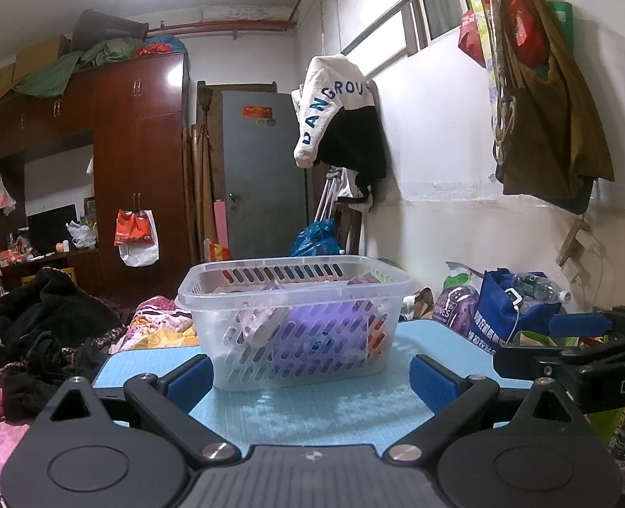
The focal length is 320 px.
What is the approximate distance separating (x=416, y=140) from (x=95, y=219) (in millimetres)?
2569

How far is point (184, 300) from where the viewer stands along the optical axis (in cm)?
30.6

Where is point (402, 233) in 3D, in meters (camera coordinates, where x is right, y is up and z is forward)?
(0.418, 0.101, 1.433)

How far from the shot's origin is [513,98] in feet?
1.612

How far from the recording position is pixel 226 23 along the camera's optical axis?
2486mm

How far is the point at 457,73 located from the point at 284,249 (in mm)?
2205

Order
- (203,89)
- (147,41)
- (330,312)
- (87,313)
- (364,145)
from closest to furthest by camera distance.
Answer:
(330,312)
(87,313)
(364,145)
(147,41)
(203,89)

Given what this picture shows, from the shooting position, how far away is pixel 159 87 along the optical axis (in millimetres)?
2073

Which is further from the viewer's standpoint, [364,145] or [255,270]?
[364,145]

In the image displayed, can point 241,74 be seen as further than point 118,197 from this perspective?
Yes

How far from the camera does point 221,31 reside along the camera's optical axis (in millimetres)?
2574

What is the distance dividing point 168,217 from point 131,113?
3.079ft

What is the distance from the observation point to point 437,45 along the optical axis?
3.305ft

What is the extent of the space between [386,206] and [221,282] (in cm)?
122.9

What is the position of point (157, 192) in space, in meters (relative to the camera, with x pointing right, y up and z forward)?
(-1.193, 0.497, 2.218)

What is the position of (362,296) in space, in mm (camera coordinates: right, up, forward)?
(55, -47, 345)

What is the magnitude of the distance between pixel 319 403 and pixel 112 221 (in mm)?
2445

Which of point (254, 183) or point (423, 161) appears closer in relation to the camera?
point (423, 161)

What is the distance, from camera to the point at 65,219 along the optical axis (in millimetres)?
2182

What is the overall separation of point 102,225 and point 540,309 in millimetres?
2711

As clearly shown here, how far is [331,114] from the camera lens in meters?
1.291

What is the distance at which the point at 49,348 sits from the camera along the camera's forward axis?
0.705m

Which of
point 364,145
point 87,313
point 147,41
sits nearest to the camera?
point 87,313
